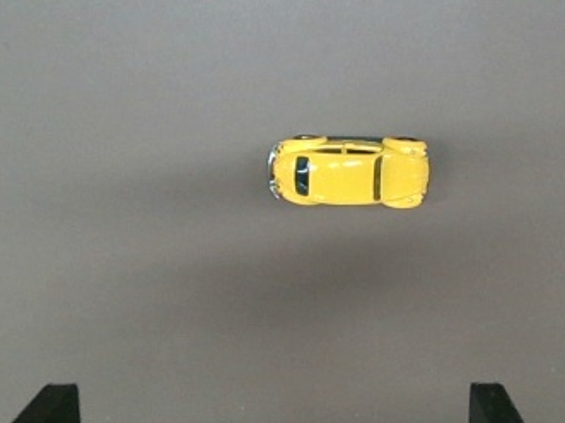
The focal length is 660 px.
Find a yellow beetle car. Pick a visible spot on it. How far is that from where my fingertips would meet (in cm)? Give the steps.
Where the fingertips would meet: at (276, 397), depth ≈ 16.4 cm
Yellow beetle car: at (314, 169), depth ≈ 43.5 cm
Forward = object depth - fingertip depth = 43.5 - 16.4 = 27.1 cm
Right of the fingertips ≈ 0.8 cm
Down from the fingertips ≈ -4.8 cm
Straight-line distance = √(forward² + right² + down²) = √(27.1² + 0.8² + (-4.8)²) = 27.5 cm
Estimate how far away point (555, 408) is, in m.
0.499
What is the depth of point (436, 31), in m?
0.451
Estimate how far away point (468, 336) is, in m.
0.488
